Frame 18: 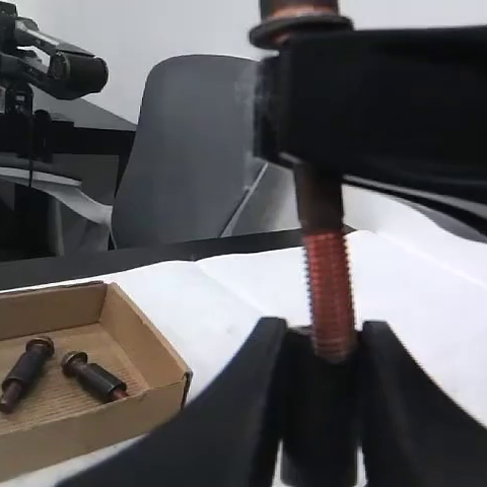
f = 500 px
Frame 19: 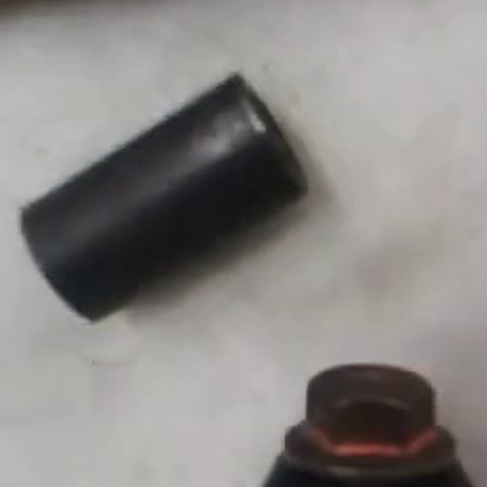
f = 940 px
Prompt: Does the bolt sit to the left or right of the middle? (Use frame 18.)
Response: Left.

